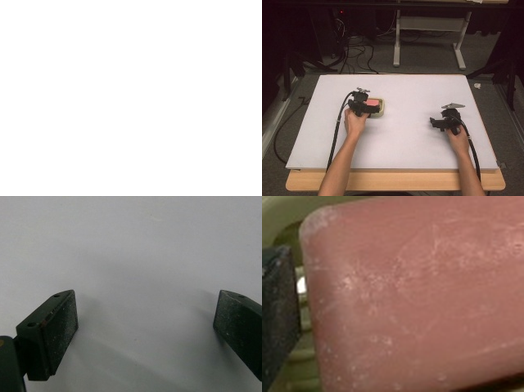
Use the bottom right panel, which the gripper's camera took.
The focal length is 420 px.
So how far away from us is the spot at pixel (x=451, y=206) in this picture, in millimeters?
Somewhere near 107 mm.
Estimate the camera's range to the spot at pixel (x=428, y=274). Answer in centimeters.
Close to 10.2 cm.
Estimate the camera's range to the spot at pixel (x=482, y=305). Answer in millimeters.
That's 99 mm.
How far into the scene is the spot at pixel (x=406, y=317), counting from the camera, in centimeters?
Approximately 9.9 cm.
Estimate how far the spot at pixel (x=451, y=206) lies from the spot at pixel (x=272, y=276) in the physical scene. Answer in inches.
I'd say 1.9 in.
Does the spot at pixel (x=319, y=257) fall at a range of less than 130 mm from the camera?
Yes.
